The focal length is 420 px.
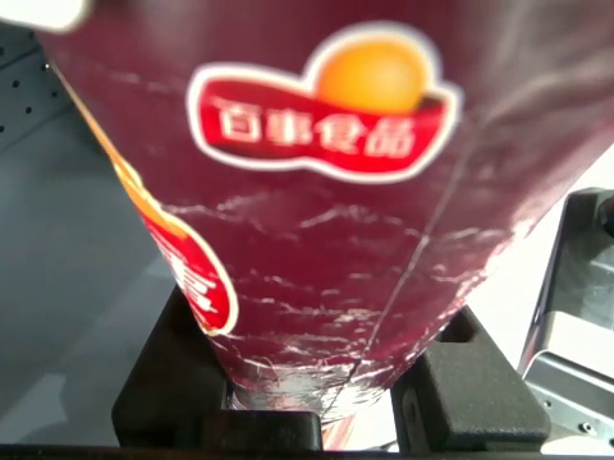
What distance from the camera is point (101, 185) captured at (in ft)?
0.990

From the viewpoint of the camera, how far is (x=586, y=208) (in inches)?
20.99

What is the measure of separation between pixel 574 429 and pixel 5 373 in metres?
0.461

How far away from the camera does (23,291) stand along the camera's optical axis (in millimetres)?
246

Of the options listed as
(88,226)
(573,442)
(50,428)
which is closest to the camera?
(50,428)

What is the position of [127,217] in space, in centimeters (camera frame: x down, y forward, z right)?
(-0.9, 29.0, -12.9)

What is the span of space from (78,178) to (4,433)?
17.7cm

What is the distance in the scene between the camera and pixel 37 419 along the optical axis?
211 mm

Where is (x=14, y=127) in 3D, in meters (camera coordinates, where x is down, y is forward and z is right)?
(-0.079, 0.299, -0.223)

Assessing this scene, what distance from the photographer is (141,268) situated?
270 mm

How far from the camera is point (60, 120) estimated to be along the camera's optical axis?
0.326m

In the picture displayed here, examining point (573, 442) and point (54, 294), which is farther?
point (573, 442)

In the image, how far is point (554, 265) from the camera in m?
0.495

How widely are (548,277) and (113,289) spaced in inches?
18.40

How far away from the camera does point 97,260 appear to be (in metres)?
0.267

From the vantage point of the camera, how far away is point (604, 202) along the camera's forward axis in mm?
527

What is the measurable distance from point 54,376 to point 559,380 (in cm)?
43.2

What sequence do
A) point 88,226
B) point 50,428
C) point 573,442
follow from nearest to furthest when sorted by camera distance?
point 50,428 → point 88,226 → point 573,442

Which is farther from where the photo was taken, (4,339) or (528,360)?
(528,360)

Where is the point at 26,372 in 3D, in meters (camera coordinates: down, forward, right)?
(0.082, 0.222, -0.160)

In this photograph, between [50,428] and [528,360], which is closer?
[50,428]

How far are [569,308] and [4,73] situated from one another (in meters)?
0.546

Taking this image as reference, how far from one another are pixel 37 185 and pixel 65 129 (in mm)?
59
